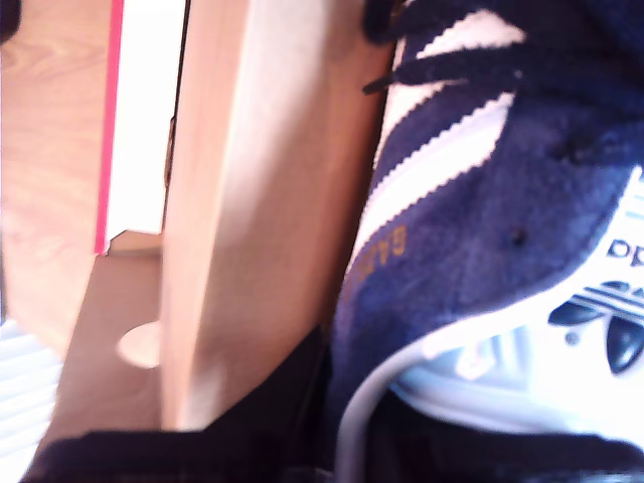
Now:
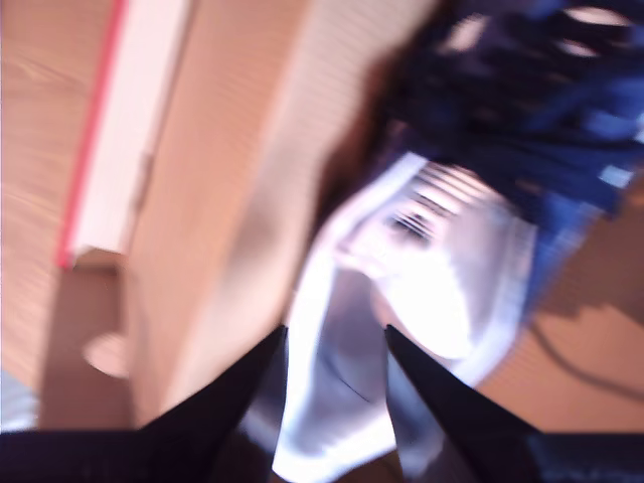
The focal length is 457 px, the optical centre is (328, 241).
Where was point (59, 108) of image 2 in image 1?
[88, 82]
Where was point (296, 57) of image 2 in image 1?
out of view
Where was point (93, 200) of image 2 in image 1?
[121, 172]
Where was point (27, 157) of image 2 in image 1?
[64, 141]
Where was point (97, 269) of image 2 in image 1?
[134, 248]
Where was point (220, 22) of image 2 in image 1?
out of view
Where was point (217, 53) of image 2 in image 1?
out of view
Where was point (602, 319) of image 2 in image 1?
out of view
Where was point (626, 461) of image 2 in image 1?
on the gripper
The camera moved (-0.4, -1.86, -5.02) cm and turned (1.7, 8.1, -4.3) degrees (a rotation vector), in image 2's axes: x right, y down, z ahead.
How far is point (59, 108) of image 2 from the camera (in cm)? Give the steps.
Same point in image 1: (88, 82)
Lens distortion: small
Corrected for the turn = (88, 82) rotated by (-1.7, -8.1, 4.3) degrees = (15, 62)
Parallax in y = 62 − 108 = -46 px
Pixels from centre = 62 − 241 = -179 px
Depth = (focal length × move down − pixels from centre × move ahead) ÷ parallax = (457 × (-1.86) − (-179) × (-5.02)) ÷ (-46) = (-850.02 − 898.58) ÷ (-46) = -1748.6 ÷ (-46) = 38.0 cm
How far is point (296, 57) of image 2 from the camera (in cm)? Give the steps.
Same point in image 1: out of view, so can't triangulate
Estimated depth ≈ 14.0 cm
